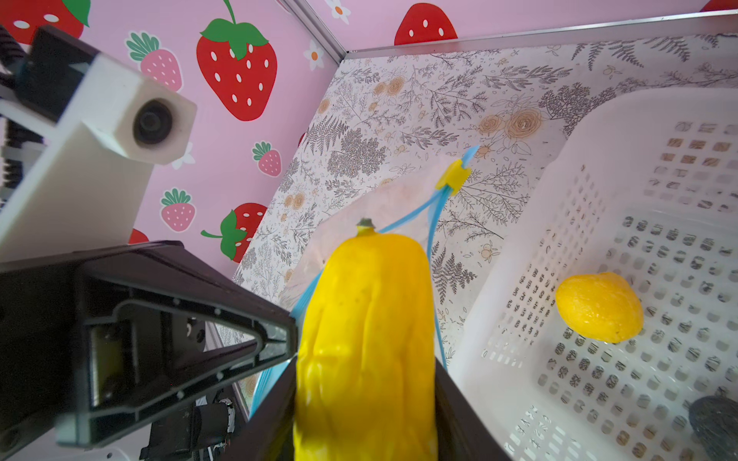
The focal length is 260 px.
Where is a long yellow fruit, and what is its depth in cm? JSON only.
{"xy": [365, 400], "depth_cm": 6.7}
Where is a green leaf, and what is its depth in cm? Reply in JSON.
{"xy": [219, 31], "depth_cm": 54.3}
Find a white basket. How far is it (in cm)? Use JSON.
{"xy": [631, 208], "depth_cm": 24.0}
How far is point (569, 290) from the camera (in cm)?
21.4
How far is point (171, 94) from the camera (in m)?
0.12
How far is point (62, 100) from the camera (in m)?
0.09
